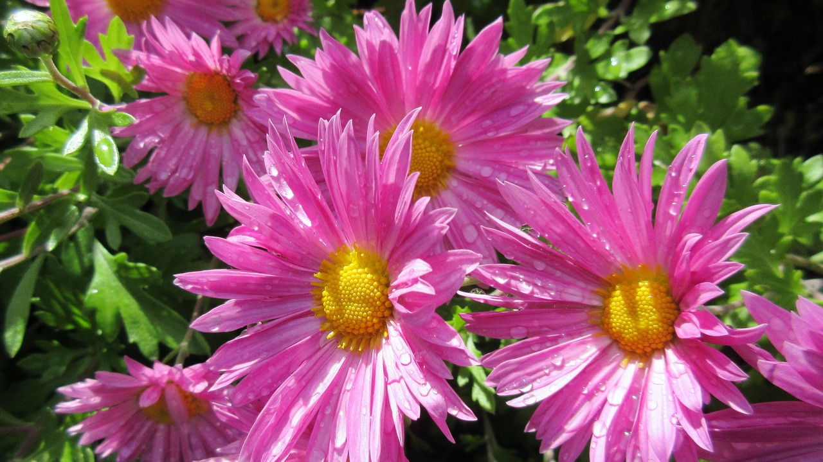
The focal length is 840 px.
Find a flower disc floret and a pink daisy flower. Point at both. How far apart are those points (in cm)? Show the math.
Flower disc floret: pixel (354, 297), depth ~ 13.5 cm
Pink daisy flower: pixel (337, 300), depth ~ 13.8 cm
Difference across the image ~ 0.3 cm
Depth difference = 13.8 - 13.5 = 0.3 cm
Total distance = sqrt(difference across the image**2 + depth difference**2) = sqrt(0.3**2 + 0.3**2) = 0.4 cm
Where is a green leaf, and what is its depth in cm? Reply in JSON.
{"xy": [118, 302], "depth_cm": 16.5}
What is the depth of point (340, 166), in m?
0.125
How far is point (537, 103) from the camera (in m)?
0.139
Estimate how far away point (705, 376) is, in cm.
11.8
